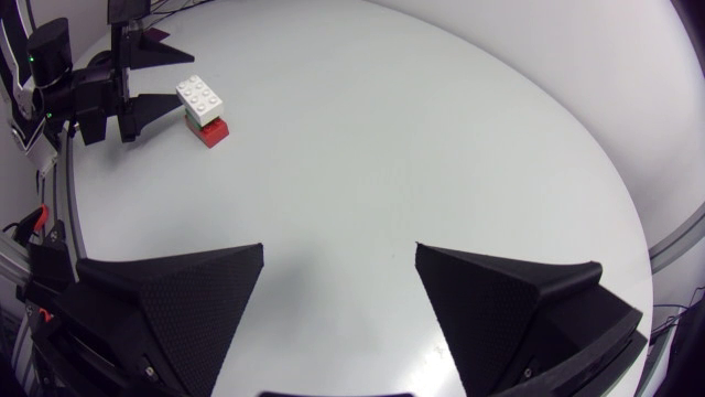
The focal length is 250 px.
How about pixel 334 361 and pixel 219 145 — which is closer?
pixel 334 361

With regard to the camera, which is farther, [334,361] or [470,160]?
[470,160]

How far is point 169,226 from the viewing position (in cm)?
21.4

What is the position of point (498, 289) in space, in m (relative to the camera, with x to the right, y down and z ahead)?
(0.043, 0.029, 0.055)

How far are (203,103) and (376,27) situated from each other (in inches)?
17.96

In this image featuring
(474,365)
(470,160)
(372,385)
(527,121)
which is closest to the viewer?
(474,365)

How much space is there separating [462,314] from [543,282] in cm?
3.6

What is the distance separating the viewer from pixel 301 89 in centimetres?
34.0

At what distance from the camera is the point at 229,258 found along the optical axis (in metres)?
0.080

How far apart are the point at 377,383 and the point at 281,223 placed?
168 millimetres

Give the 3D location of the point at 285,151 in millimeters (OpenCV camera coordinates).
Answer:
(-64, -38, 276)

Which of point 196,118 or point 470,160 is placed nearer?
point 196,118

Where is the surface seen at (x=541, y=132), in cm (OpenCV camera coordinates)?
(36.5, -9.7, 34.9)

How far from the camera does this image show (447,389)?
14.9 cm

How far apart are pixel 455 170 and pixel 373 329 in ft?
0.655

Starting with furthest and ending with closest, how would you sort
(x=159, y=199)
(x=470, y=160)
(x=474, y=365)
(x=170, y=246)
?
1. (x=470, y=160)
2. (x=159, y=199)
3. (x=170, y=246)
4. (x=474, y=365)

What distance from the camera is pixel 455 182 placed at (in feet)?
0.885

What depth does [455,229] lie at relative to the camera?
0.236m

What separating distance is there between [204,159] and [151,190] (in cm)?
7.9

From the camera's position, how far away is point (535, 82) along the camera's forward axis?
0.476 meters

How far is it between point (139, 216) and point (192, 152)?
0.339 feet

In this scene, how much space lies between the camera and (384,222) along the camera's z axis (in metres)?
0.237

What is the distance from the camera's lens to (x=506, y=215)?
9.81 inches
